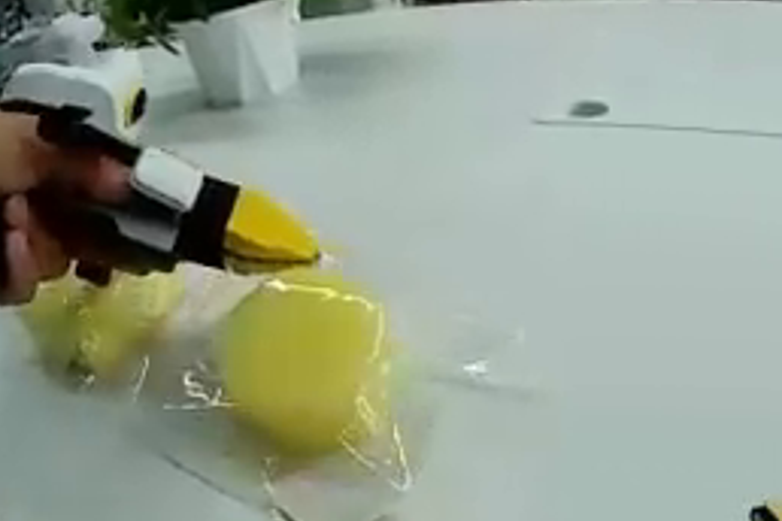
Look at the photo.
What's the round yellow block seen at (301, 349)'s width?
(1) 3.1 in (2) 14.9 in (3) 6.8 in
1
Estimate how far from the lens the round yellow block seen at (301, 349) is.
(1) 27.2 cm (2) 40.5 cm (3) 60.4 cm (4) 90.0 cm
1
